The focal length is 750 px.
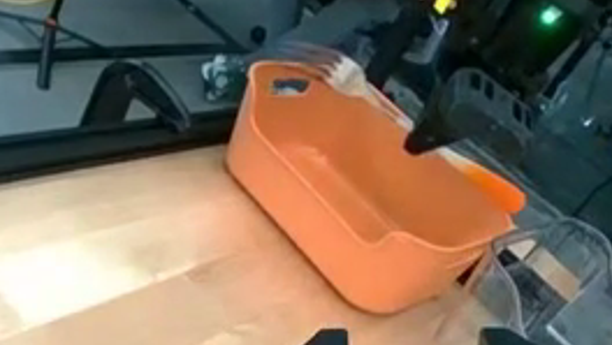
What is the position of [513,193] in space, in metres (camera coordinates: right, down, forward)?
(0.161, 0.016, 0.573)

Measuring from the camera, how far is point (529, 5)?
1.415ft

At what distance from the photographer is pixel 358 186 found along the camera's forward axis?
0.643 metres

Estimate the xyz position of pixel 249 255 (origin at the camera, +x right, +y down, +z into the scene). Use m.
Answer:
(-0.037, 0.056, 0.503)

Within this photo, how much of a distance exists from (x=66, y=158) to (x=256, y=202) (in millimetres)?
144

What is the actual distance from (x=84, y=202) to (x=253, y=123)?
0.453 feet

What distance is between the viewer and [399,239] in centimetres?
48.2

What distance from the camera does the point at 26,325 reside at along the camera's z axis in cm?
36.9

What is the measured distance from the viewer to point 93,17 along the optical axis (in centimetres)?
267.0

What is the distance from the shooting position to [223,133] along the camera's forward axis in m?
0.595

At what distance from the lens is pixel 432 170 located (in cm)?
60.1

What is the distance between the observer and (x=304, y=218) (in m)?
0.527

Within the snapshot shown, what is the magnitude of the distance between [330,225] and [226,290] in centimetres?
9.1

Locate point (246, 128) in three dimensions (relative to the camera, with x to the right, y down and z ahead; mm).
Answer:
(-42, -31, 550)

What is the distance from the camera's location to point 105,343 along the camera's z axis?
0.383m

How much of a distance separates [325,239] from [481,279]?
11.8 centimetres

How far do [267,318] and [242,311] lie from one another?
1.8 cm
